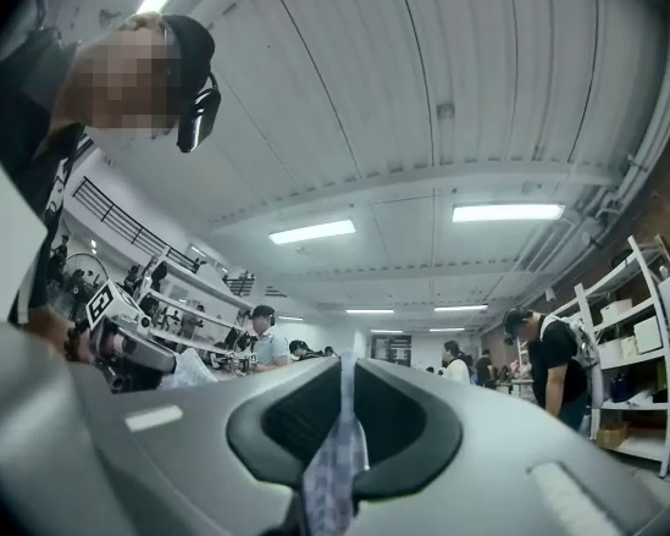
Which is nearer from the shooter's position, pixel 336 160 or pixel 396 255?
pixel 336 160

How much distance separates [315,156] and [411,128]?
93.5 centimetres

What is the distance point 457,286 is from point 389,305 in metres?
1.904

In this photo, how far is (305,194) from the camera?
2.069m

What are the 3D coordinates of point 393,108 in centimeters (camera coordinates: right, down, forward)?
(43.5, -126.6, 112.9)

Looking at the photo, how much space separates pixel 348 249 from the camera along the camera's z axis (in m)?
3.030

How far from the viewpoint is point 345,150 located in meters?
1.555

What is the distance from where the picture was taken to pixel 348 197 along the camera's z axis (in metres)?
1.844

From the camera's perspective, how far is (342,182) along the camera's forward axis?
188.7cm

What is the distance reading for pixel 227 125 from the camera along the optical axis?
141.2 centimetres

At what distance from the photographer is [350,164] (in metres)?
1.677

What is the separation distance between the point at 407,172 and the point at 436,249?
149.0 cm

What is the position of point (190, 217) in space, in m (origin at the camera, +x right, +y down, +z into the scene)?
(-2.629, -0.895, 2.866)

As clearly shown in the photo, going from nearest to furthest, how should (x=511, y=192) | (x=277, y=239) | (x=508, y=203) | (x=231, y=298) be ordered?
(x=508, y=203) < (x=511, y=192) < (x=277, y=239) < (x=231, y=298)

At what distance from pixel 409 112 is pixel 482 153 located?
0.788 meters

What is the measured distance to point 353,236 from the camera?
268.4 cm

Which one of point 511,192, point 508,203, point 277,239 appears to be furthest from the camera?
point 277,239

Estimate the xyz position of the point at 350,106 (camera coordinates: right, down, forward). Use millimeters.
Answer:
(101, -1293, 1191)

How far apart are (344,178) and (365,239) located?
1.085 meters

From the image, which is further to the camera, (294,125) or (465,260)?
(465,260)

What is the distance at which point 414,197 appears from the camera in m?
1.868

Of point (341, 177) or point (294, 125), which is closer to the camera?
point (294, 125)

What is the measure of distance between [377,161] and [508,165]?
1.273 m
